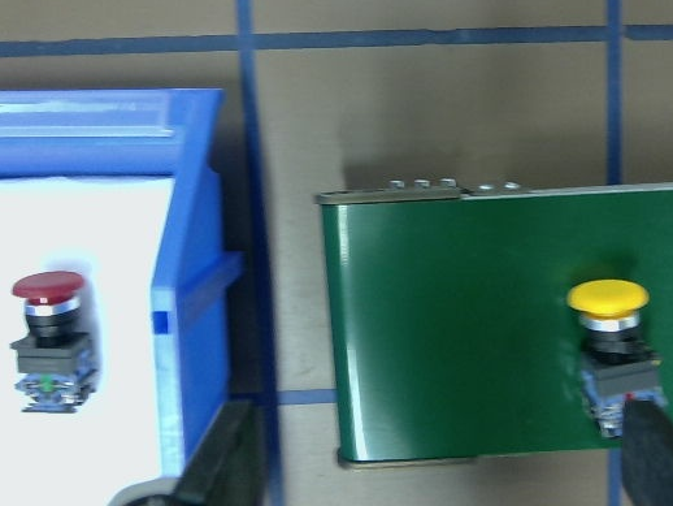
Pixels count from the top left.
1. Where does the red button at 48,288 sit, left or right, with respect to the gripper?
Left.
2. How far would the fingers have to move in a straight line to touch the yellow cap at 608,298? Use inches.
7.8 in.
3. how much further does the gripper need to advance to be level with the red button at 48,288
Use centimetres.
17.9 cm.
